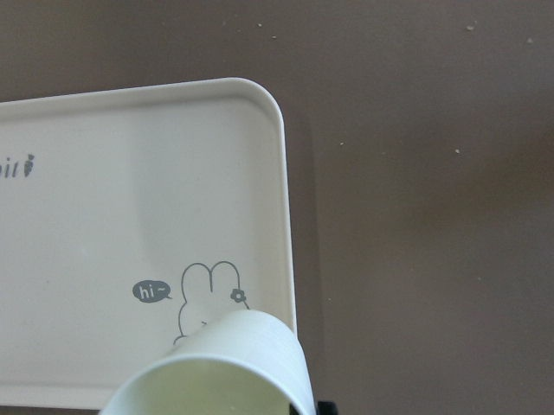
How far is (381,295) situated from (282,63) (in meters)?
0.167

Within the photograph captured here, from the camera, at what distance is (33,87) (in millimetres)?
298

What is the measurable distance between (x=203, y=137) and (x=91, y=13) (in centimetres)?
12.5

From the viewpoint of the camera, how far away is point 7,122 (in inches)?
11.81

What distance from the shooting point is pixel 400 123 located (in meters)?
0.257

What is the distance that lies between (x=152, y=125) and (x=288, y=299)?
0.154 metres

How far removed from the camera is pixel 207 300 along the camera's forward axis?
0.914 ft

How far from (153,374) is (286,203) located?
5.20 inches

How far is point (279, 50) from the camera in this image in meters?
0.269

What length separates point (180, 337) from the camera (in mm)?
282

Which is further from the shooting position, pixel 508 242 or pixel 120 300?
pixel 120 300

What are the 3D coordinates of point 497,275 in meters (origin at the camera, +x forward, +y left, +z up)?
(0.250, -0.137, -0.043)

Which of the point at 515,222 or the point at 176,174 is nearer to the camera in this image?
the point at 515,222

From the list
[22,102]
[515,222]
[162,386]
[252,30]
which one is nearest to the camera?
[162,386]

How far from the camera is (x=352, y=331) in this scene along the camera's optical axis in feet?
0.869

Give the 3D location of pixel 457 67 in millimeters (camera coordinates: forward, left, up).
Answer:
(251, -113, 87)

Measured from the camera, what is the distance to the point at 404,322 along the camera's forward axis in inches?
10.22

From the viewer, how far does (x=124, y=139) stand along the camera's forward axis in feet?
0.938

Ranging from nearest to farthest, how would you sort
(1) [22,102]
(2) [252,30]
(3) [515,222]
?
(3) [515,222] < (2) [252,30] < (1) [22,102]

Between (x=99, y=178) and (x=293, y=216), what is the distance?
0.143 metres

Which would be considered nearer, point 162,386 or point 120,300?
point 162,386

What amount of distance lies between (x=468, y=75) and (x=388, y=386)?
206 mm

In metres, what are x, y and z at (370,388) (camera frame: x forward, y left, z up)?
(0.264, -0.061, -0.120)
